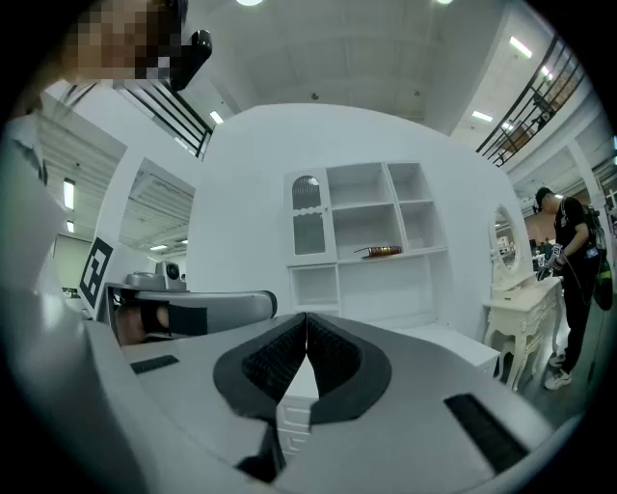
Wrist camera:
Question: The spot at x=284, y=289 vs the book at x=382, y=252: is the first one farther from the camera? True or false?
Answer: true

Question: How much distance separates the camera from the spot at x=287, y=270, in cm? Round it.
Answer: approx. 86 cm

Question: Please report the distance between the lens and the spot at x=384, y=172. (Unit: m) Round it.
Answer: approx. 0.86 m

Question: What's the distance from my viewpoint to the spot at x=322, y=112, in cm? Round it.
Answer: approx. 134 cm

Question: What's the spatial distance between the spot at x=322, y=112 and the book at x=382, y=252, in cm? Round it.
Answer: approx. 170 cm

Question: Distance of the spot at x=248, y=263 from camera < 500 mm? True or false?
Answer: false

